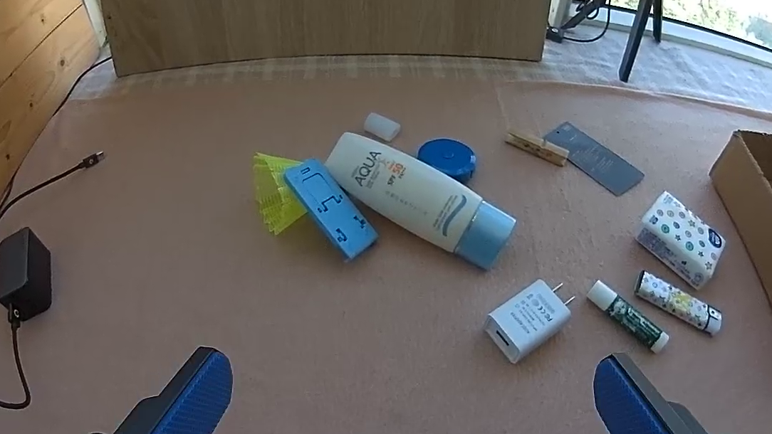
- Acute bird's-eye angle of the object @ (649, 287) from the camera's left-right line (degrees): 34
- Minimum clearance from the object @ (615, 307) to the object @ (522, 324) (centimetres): 3
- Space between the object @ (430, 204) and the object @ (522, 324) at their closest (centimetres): 3
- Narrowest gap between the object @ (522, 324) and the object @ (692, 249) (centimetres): 10
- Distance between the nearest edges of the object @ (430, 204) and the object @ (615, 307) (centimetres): 7
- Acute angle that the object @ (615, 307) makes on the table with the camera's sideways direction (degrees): 47
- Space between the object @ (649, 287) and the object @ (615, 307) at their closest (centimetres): 2
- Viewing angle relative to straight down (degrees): 38
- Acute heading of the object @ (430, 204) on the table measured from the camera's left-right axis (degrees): 29
